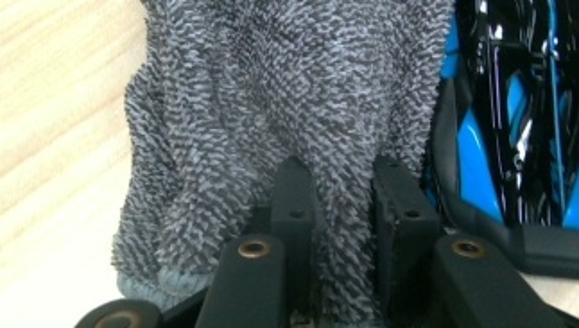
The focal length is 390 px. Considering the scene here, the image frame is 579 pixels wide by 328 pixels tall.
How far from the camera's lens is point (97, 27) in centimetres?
13.5

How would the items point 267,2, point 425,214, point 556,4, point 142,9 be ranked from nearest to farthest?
point 425,214
point 267,2
point 556,4
point 142,9

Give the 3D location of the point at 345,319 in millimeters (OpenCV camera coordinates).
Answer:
(11, 31, 78)

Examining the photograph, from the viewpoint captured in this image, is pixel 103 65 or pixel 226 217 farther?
pixel 103 65

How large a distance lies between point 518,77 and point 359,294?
0.266 feet

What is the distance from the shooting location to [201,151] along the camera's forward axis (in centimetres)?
8.9

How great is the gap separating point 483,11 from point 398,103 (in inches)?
1.81

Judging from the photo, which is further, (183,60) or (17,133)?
(17,133)

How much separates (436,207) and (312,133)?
43 mm

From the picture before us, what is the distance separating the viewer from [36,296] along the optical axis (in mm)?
113

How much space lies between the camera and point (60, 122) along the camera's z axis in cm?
12.6

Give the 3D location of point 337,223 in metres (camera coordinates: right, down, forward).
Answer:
(0.010, 0.012, 0.081)

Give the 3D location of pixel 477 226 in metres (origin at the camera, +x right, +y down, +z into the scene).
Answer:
(0.048, 0.016, 0.098)

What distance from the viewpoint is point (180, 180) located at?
0.10m

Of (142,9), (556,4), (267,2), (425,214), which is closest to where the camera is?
(425,214)

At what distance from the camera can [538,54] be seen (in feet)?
0.37

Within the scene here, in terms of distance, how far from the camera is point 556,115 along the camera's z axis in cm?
11.0

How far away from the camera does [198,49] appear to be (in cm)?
9.2

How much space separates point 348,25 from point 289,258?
5.3cm

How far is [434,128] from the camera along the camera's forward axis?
0.314ft

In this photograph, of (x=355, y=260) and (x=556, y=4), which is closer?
(x=355, y=260)

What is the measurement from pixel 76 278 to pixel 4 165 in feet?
0.14

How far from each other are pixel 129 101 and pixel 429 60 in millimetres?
77
